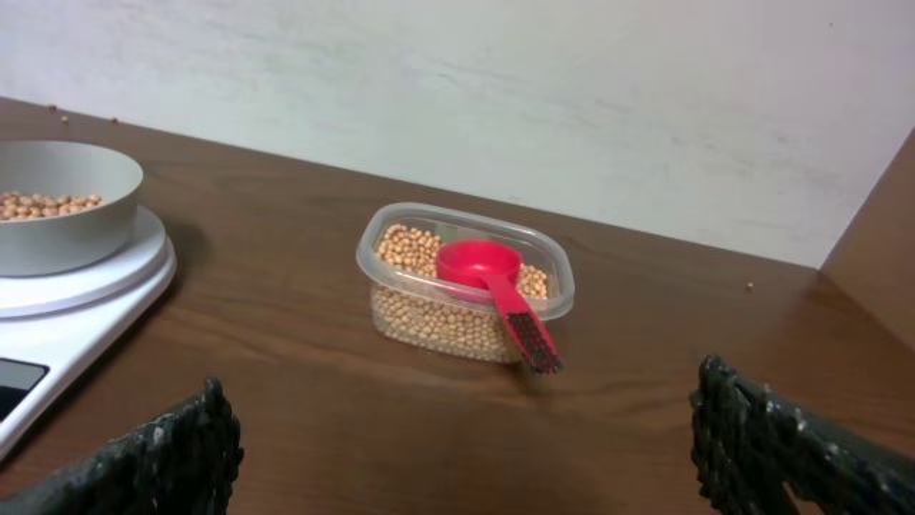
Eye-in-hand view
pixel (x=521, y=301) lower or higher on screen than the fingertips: higher
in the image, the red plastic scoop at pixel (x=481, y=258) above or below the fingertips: above
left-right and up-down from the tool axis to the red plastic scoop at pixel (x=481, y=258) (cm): 2.0 to the right and 8.3 down
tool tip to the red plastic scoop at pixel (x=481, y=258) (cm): 27.3
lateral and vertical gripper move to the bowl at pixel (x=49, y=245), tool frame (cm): 23.4 to the left and 3.4 down
